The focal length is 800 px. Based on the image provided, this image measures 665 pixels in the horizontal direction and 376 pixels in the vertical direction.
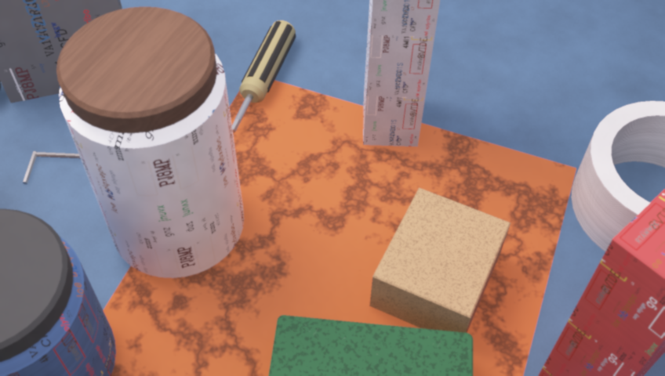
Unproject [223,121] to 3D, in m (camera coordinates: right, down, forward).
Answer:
(-0.057, -0.035, 0.417)

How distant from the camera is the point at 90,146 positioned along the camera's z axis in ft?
1.293

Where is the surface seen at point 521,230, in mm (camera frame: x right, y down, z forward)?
(122, 28, 517)

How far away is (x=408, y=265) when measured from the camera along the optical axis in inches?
18.02

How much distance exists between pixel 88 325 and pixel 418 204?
0.660ft

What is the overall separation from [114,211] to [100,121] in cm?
7.8

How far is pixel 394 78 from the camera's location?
1.650 ft

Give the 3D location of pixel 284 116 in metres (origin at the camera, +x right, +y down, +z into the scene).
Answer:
(-0.035, -0.051, 0.573)

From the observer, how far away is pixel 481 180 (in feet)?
1.773

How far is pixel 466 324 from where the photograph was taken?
17.59 inches

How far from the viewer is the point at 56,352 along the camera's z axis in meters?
0.381

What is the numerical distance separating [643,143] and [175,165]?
31.8 cm

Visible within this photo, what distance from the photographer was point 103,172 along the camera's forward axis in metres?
0.410

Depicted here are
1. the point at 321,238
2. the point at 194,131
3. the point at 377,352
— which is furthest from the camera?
the point at 321,238

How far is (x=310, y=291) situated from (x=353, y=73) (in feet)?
0.618

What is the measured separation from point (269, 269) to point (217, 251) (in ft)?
0.117

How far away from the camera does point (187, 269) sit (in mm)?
481

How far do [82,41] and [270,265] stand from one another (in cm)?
17.9

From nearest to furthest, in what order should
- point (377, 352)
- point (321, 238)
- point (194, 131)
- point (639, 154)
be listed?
1. point (194, 131)
2. point (377, 352)
3. point (321, 238)
4. point (639, 154)

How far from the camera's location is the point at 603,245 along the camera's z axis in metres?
0.507

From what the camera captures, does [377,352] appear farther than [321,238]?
No

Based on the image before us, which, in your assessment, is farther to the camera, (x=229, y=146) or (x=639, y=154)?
(x=639, y=154)
